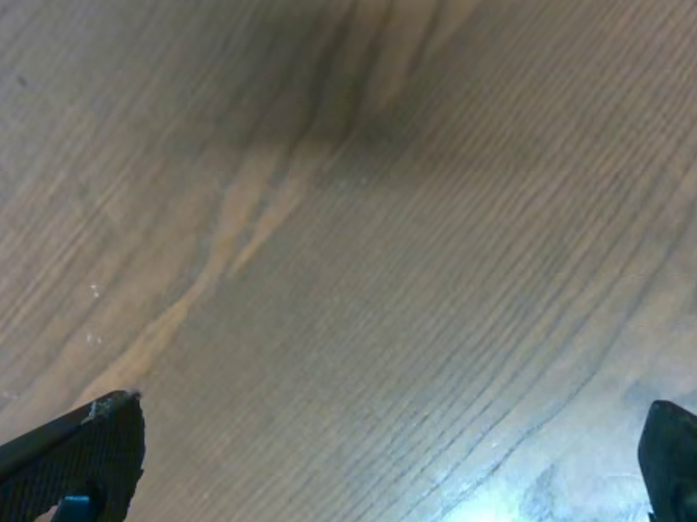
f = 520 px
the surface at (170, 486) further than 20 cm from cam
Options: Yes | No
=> Yes
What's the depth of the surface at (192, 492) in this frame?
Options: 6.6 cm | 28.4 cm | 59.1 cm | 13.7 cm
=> 28.4 cm
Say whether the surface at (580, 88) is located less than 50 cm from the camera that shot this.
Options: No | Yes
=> Yes
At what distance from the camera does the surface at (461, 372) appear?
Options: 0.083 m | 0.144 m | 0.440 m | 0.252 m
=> 0.252 m
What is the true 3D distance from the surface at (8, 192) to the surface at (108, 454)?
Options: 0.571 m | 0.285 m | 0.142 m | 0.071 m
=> 0.285 m
